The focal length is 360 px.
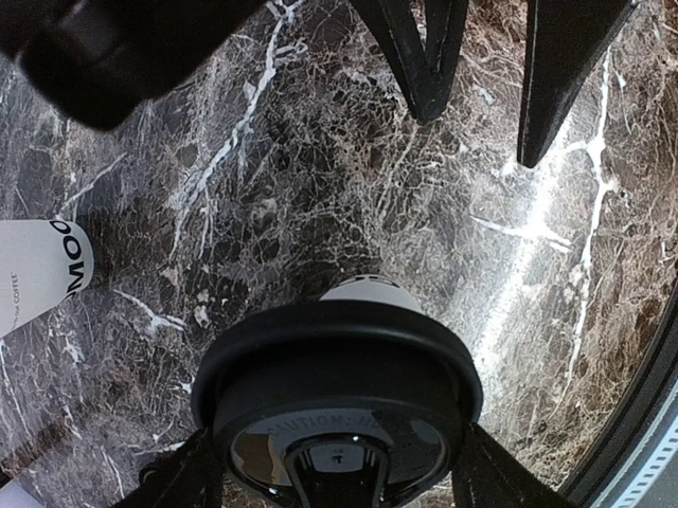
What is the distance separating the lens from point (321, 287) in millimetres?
227

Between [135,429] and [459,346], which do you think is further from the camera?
[135,429]

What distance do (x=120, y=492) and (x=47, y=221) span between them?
0.315 metres

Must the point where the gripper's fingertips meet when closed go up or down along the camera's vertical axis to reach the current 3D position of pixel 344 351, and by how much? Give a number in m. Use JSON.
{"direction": "up", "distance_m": 0.033}

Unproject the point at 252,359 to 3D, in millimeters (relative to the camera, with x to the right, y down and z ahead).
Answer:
(-18, 25, 83)

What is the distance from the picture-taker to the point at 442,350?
79mm

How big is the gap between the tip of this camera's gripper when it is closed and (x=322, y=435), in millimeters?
18

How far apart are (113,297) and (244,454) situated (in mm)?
227

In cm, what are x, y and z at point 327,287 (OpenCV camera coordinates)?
(-0.1, 2.0, 22.7)

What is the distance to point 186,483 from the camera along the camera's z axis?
0.069 meters

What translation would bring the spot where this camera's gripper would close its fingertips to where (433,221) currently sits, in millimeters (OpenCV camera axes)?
(59, -74, 118)

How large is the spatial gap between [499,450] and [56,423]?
1.478ft

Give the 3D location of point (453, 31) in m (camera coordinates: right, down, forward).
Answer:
(0.045, -0.081, 0.109)

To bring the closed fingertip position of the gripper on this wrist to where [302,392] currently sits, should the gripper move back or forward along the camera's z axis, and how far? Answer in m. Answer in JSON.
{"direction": "back", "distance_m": 0.020}

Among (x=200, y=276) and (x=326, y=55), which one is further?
(x=200, y=276)

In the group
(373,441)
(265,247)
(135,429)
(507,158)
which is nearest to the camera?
(373,441)

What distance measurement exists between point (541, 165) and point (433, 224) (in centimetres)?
8.0

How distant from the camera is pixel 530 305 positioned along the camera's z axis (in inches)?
8.25

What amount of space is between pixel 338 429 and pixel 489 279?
16.7 centimetres

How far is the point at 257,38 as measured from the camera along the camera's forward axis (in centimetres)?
20.4

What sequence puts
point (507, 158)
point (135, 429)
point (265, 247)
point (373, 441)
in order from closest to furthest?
point (373, 441) < point (507, 158) < point (265, 247) < point (135, 429)

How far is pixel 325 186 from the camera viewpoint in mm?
216

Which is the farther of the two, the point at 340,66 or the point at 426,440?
the point at 340,66

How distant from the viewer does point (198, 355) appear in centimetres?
25.1

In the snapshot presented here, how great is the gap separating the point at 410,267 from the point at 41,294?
247 millimetres

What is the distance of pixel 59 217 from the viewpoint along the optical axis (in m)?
0.252

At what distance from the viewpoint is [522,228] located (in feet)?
0.664
